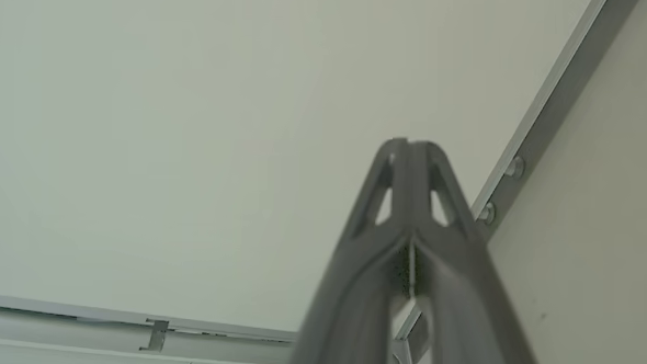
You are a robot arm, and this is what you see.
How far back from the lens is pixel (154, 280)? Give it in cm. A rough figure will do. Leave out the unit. 87
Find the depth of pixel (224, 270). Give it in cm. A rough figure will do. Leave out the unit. 86
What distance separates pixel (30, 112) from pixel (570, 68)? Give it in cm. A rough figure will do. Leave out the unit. 72
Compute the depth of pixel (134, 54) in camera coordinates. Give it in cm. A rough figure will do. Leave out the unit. 64
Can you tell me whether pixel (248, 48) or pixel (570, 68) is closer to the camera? pixel (248, 48)
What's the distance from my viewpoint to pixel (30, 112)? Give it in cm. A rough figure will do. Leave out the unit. 67
